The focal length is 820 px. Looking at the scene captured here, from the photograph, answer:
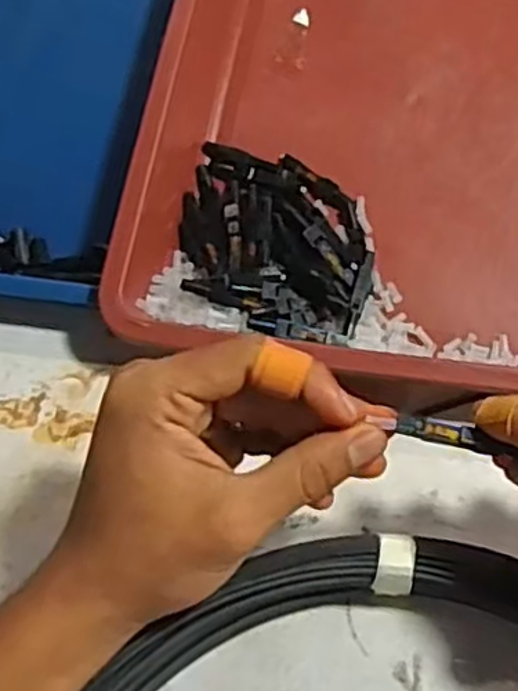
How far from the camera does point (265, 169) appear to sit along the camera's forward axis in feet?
1.52

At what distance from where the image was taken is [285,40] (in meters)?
0.49

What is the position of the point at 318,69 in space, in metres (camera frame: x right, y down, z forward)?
(0.035, -0.167, 0.482)

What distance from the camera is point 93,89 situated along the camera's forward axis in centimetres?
54.9

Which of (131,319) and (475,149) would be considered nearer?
(131,319)

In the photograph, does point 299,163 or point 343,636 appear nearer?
point 343,636

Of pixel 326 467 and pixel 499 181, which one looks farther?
pixel 499 181

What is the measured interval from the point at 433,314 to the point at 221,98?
0.18m

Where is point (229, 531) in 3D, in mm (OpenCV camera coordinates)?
(-8, 60, 290)

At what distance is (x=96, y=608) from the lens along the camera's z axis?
29.9 centimetres

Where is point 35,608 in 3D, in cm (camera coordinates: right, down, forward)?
(-7.1, 8.5, 30.3)

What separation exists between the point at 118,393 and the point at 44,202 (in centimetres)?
28.5

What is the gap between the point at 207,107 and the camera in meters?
0.48

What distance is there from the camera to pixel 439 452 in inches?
15.60

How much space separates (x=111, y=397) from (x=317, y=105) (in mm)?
249

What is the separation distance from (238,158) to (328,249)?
76 millimetres

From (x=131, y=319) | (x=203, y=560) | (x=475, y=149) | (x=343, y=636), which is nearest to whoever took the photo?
(x=203, y=560)

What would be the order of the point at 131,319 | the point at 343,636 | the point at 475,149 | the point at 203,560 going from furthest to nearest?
the point at 475,149, the point at 131,319, the point at 343,636, the point at 203,560

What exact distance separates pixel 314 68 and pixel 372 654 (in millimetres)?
321

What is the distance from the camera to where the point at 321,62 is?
0.48m

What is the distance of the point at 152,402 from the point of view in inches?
11.59

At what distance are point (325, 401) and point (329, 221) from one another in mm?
183

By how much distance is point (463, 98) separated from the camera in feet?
1.52
